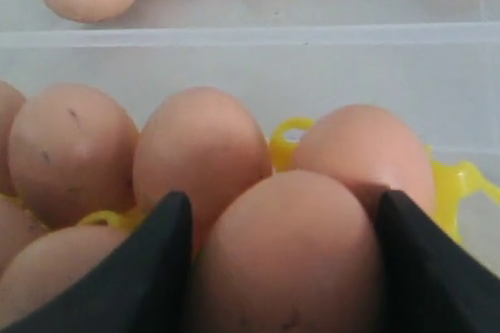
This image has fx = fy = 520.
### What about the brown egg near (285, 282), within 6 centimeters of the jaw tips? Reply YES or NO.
YES

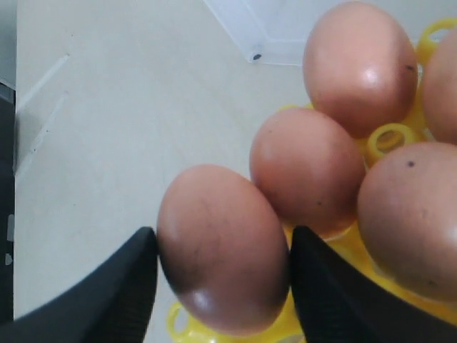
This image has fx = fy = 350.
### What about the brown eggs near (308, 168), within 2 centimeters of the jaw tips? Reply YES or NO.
NO

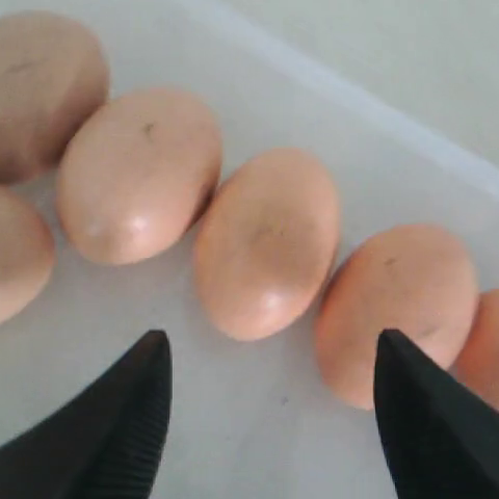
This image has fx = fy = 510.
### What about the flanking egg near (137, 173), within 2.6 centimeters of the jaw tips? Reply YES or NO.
NO

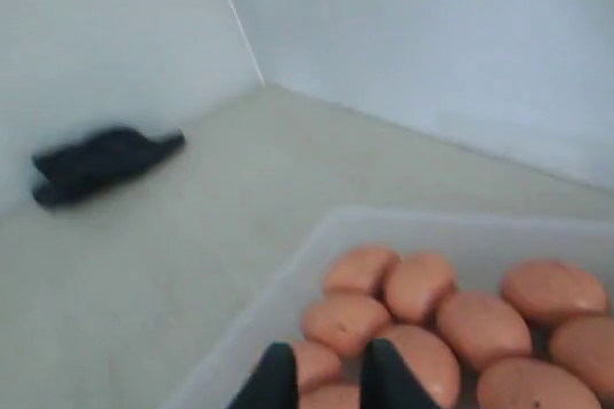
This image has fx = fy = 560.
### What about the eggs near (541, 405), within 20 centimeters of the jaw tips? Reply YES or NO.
YES

